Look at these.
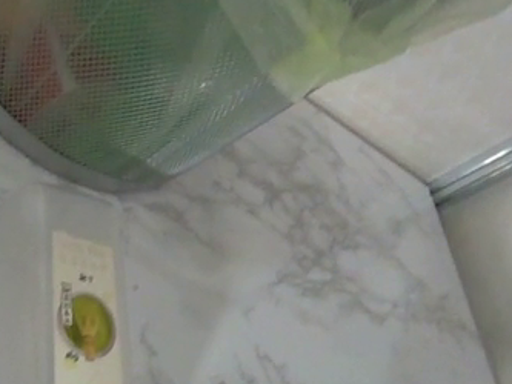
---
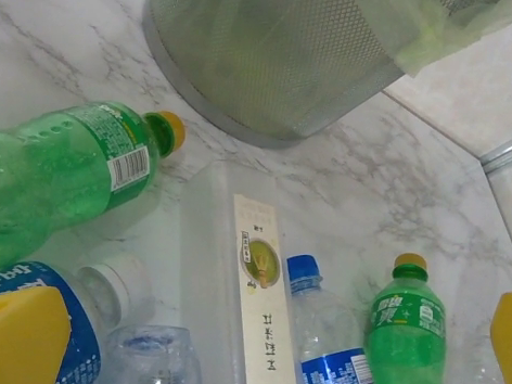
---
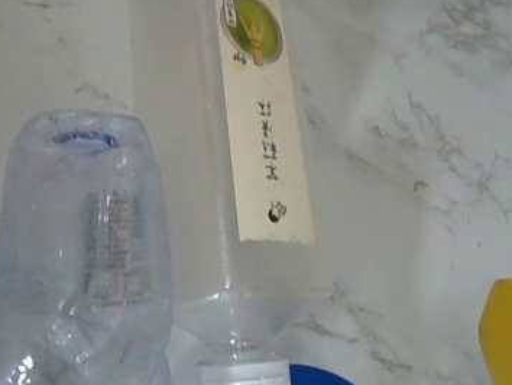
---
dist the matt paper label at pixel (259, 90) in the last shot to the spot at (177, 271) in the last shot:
70 mm.
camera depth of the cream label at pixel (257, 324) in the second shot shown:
230 mm.
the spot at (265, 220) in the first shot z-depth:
510 mm.
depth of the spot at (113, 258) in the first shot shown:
280 mm.
